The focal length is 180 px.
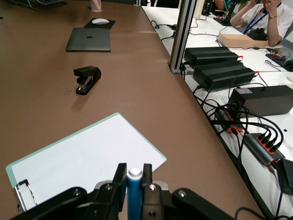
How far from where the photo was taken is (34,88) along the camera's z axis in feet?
2.013

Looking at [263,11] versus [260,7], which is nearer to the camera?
[263,11]

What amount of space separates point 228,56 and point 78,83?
2.296 ft

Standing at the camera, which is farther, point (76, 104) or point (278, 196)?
point (76, 104)

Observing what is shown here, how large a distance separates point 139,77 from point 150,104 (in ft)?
0.565

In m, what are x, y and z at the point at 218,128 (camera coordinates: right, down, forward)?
(0.229, 0.056, 0.570)

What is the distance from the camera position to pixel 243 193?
0.409m

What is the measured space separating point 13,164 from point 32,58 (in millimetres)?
542

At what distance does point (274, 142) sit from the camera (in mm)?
473

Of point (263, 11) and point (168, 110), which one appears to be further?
point (263, 11)

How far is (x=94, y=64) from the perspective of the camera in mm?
779

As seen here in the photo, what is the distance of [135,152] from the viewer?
461 mm

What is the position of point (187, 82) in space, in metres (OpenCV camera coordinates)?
(0.169, -0.122, 0.759)

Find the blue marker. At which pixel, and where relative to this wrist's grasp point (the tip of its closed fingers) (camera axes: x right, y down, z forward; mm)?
(134, 195), offset (1, 7, -23)

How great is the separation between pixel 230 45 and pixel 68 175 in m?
1.152

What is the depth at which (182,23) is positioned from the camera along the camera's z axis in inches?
26.83

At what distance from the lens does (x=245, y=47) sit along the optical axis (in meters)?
1.136

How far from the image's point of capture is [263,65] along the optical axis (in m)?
0.965
